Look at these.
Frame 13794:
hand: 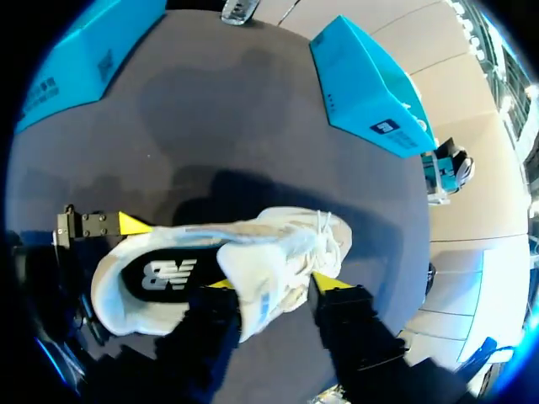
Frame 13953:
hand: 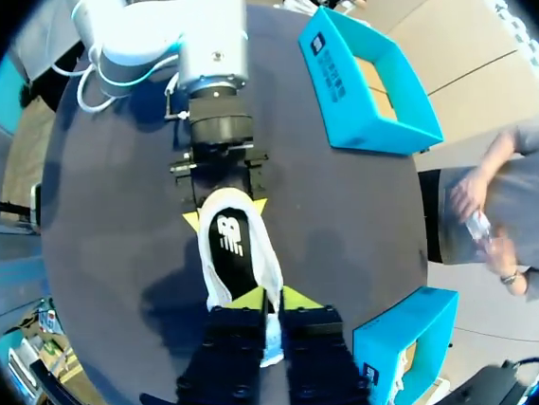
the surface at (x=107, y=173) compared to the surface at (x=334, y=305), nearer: the surface at (x=107, y=173)
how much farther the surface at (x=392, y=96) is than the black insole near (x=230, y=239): 20.6 centimetres
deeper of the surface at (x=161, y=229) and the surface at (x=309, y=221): the surface at (x=309, y=221)
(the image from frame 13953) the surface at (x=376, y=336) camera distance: 30.2 centimetres
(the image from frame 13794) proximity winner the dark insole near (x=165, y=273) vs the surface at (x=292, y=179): the dark insole near (x=165, y=273)
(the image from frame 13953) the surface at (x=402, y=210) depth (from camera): 43.9 centimetres
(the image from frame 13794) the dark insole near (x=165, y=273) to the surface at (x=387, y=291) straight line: 49.1 centimetres
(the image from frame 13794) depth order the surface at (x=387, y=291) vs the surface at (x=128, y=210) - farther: the surface at (x=387, y=291)
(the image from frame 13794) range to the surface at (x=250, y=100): 23.4 centimetres
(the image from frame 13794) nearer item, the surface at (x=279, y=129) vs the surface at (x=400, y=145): the surface at (x=279, y=129)
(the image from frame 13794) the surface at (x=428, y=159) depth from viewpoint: 127.1 centimetres
